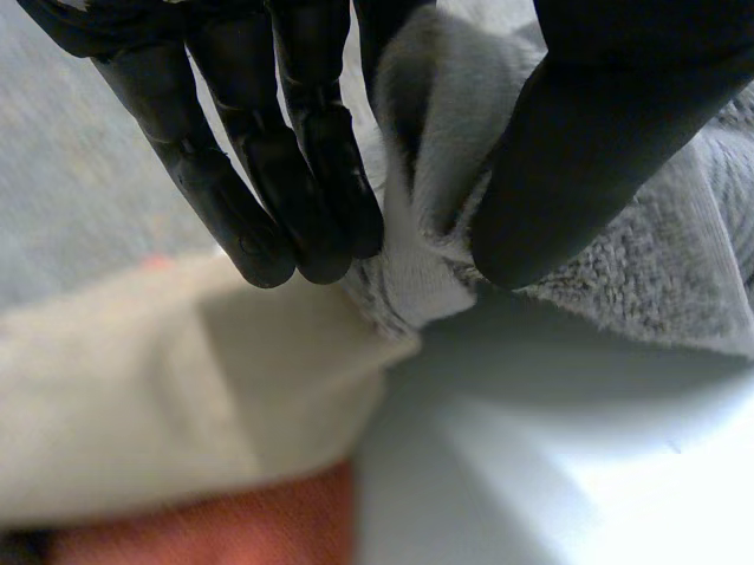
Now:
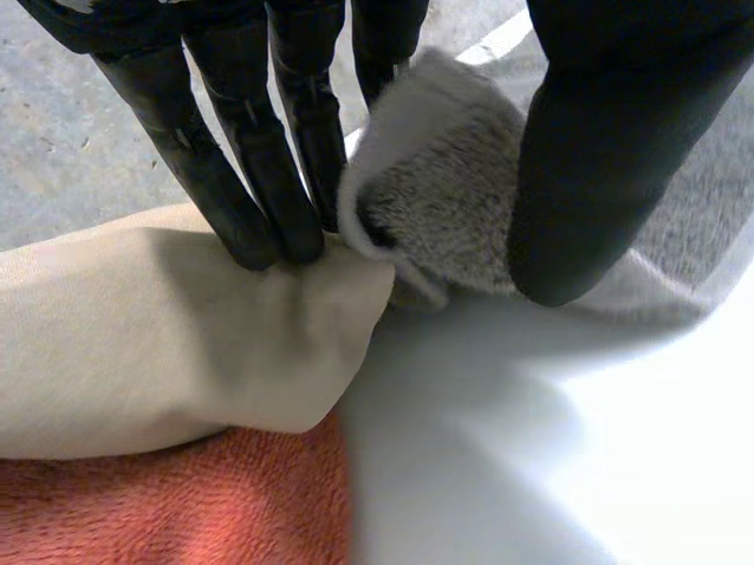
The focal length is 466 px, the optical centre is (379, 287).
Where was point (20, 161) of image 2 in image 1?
[76, 152]
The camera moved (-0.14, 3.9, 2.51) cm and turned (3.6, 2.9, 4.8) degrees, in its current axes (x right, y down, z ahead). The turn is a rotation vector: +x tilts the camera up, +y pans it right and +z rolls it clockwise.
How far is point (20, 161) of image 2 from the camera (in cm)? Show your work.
In image 1: (76, 152)
Lens distortion: small
With the camera's turn undone = (76, 152) rotated by (-3.6, -2.9, -4.8) degrees = (37, 206)
Shift in y = 206 - 161 = 45 px
Pixels from centre = 206 - 287 = -81 px
Depth = (focal length * move down - pixels from centre * move ahead) / shift = (466 * 3.9 - (-81) * 2.51) / 45 = (1817.4 - (-203.31)) / 45 = 2020.71 / 45 = 44.9 cm
